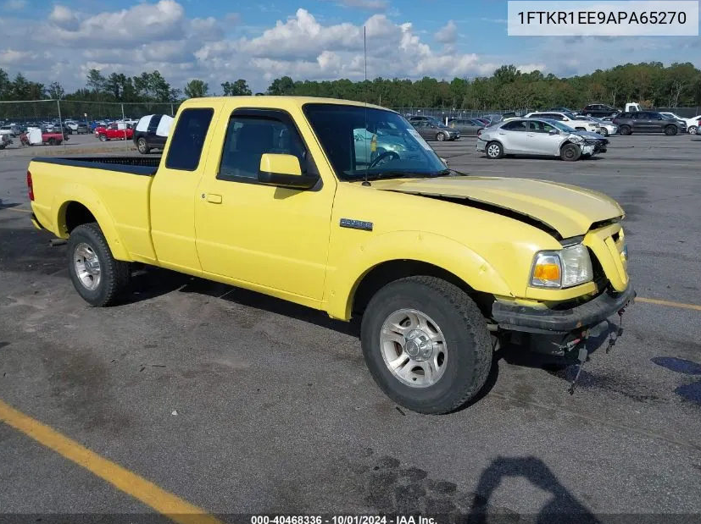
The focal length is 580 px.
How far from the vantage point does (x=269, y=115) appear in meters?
4.38

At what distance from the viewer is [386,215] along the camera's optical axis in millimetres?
3641

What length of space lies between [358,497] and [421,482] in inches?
13.8

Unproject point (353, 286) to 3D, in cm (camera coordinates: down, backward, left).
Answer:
(16, -386, -2)

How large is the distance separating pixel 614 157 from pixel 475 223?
21944 mm

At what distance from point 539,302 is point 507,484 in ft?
3.25

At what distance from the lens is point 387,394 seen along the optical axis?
3820 mm

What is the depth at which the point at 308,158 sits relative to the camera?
407 cm

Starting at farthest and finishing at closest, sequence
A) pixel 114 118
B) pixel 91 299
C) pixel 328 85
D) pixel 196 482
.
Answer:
pixel 328 85
pixel 114 118
pixel 91 299
pixel 196 482

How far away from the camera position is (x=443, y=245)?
11.1 ft

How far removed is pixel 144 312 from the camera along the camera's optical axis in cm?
565

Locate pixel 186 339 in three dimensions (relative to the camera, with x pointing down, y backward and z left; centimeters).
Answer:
(67, -495, 140)

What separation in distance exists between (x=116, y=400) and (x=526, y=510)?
267cm

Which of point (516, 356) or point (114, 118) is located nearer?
point (516, 356)

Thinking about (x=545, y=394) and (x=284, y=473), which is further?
(x=545, y=394)

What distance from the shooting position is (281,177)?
12.6 ft

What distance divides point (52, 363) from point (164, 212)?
147cm

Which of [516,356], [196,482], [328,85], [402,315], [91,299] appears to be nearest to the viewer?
[196,482]

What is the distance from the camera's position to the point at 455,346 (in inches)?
135

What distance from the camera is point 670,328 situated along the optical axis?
201 inches

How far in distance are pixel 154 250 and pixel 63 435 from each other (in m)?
2.01

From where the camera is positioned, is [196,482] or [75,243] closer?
[196,482]

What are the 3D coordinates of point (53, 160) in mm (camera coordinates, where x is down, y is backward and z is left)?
(-1088, -6174, 3173)
